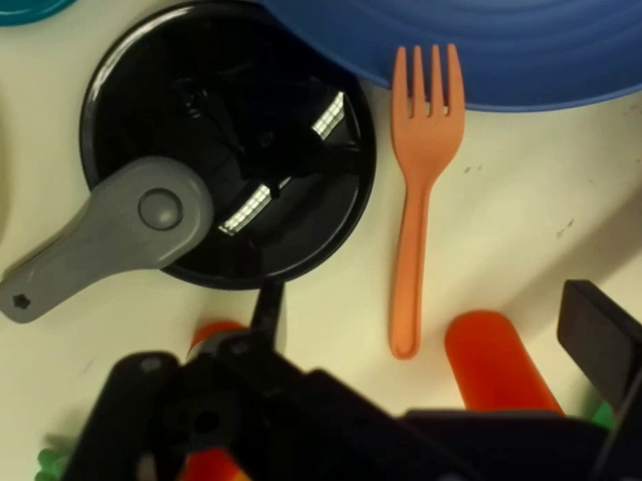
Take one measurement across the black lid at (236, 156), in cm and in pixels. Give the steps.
Actual span ≈ 12.0 cm
Edges: (104, 58), (345, 238)
Apparent span = √((345 - 104)² + (238 - 58)²) = 301 px
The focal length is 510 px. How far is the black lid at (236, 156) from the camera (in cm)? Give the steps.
Distance = focal length × actual span / apparent span = 510 × 12.0 / 301 = 20.3 cm
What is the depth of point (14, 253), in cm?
23.1
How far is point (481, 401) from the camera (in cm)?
20.6
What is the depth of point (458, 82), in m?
0.17
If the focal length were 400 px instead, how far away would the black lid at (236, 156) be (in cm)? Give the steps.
Distance = focal length × actual span / apparent span = 400 × 12.0 / 301 = 15.9 cm
